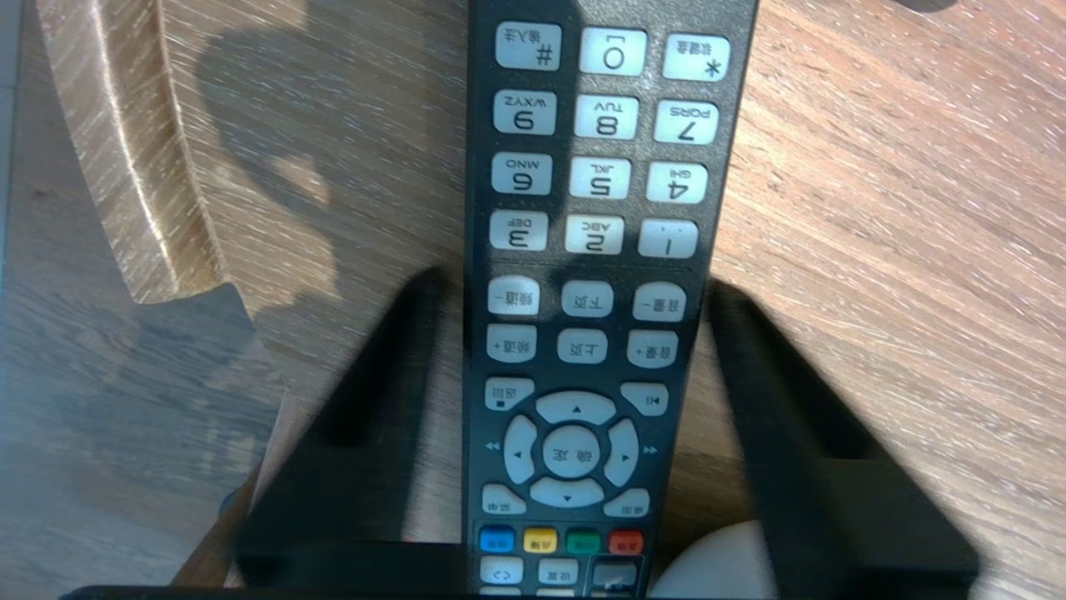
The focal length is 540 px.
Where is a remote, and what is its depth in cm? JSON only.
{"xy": [605, 77], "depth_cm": 9.3}
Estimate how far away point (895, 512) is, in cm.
6.8
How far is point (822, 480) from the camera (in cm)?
7.3
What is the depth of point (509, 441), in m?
0.115
